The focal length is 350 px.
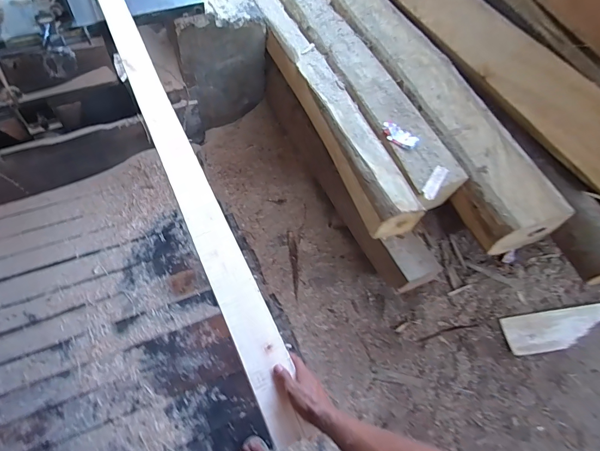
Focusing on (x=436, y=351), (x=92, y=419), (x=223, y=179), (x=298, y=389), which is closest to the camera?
(x=298, y=389)

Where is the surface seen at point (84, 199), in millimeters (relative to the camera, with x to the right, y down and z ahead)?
(-1138, -139, 1711)

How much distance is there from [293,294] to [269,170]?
2.560 ft

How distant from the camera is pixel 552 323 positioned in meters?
1.523

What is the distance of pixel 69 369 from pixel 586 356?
1.974 metres

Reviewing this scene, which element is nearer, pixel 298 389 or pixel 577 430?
pixel 298 389

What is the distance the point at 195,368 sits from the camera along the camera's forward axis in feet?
4.598

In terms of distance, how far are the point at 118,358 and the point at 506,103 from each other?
5.885 ft

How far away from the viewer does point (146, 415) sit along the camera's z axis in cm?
130.3

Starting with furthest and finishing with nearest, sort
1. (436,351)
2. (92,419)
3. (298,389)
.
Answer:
(436,351), (92,419), (298,389)

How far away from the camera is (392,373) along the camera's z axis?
150.5 cm

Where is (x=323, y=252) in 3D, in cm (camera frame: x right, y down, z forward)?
(10.3, 12.8, 180.9)

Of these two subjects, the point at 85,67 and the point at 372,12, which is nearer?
the point at 85,67

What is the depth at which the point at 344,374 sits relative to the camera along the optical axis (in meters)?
1.495

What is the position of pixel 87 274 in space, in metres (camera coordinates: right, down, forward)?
(-0.989, 0.224, 1.527)

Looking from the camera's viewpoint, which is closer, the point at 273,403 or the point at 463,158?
the point at 273,403

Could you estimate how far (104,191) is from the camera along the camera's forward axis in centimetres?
174.9

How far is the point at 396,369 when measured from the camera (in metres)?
1.509

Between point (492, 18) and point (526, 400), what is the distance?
140.4 centimetres

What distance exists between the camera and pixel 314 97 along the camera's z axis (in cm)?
142.2

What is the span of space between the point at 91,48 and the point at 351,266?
1465 millimetres

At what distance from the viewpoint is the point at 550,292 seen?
158.1cm

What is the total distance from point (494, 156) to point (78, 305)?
5.748ft
